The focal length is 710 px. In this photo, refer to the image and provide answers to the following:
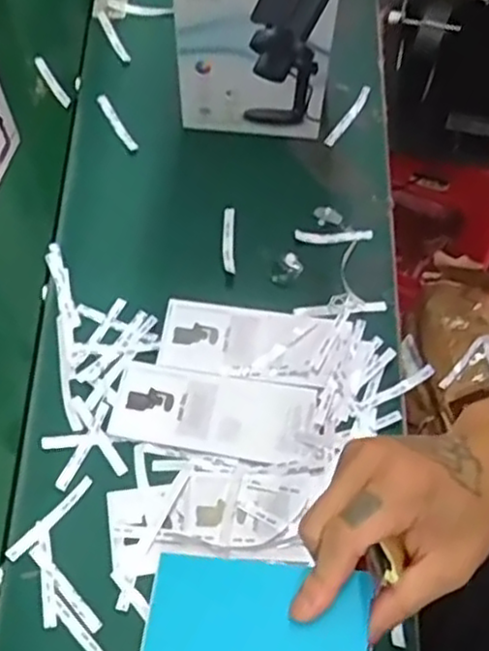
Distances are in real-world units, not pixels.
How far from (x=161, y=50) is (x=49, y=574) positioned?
0.611 m

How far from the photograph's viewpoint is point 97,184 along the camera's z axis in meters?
0.783

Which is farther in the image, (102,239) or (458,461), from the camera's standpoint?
(102,239)

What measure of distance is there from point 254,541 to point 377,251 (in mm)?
333

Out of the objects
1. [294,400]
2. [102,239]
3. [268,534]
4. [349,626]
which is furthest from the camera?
[102,239]

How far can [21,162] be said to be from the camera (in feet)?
2.780

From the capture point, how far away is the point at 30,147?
2.799 ft

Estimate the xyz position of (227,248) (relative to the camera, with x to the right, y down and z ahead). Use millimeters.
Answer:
(-18, -76, 739)

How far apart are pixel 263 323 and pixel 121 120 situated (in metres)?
0.302

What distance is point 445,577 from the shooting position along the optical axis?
335 millimetres

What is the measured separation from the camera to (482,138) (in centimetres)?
114.6

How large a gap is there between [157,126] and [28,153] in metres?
0.158

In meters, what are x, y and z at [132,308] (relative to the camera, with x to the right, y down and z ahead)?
(-0.111, -0.015, 0.708)

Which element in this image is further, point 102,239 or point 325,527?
point 102,239

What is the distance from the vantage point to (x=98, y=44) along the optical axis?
35.09 inches

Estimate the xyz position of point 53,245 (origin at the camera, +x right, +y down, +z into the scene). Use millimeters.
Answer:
(-194, -79, 731)

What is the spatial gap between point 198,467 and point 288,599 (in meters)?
0.297

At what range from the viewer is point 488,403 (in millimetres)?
378

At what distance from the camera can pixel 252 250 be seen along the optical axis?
0.748 meters

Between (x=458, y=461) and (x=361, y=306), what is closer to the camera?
(x=458, y=461)

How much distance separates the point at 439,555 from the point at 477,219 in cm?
103.6

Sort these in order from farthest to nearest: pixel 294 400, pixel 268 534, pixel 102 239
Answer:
pixel 102 239 → pixel 294 400 → pixel 268 534

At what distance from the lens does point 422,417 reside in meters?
0.980
